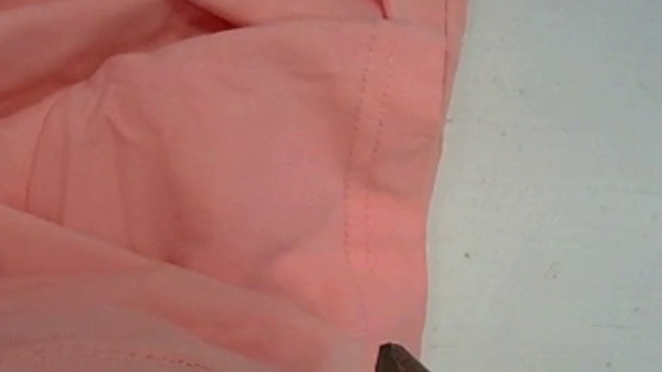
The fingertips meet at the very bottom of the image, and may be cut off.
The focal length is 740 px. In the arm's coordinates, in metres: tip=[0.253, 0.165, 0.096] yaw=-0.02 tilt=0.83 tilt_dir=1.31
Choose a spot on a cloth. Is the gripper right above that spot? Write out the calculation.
Cloth: at (74, 95)
Where the gripper would land: (274, 361)
Gap right in the image: about -0.041 m
Gap up in the image: about 0.061 m
Image right, in the arm's axes = (cos(yaw), sin(yaw)) = (cos(-0.02), sin(-0.02)) = (1.000, -0.020)
Image up, in the arm's axes = (-sin(yaw), cos(yaw)) = (0.020, 1.000)
Move = gap right * image right + gap up * image up = -0.041 * (1.000, -0.020) + 0.061 * (0.020, 1.000) = (-0.040, 0.062) m
Target = tip + move = (0.253, 0.165) + (-0.040, 0.062) = (0.213, 0.227) m
Length of the move = sqrt((-0.040)^2 + 0.062^2) = 0.074 m
Lined up (within 0.02 m)? 0.074 >= 0.02, so no
